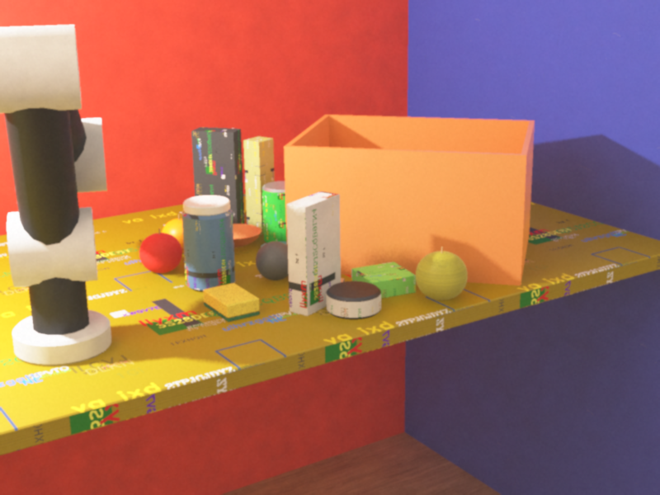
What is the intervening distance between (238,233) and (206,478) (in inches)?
29.77

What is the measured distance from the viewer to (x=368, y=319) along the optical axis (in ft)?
5.114

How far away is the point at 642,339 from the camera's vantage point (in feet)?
6.554

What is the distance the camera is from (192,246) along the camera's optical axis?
1.659 meters

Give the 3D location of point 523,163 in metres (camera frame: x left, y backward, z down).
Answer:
(-0.308, -1.632, -0.133)

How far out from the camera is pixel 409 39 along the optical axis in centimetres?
244.2

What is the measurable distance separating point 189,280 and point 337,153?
0.322 meters

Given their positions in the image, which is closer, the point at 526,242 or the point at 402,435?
the point at 526,242

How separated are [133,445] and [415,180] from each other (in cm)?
102.1

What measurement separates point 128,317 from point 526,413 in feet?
3.599

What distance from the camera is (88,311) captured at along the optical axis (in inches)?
59.50

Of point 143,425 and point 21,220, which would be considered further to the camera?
point 143,425

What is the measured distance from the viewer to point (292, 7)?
2.252 m

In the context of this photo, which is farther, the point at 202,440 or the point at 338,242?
the point at 202,440

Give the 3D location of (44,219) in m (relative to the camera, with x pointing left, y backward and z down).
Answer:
(0.376, -1.351, -0.036)

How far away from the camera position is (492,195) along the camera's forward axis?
165.9 centimetres

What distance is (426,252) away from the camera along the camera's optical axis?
171.4cm
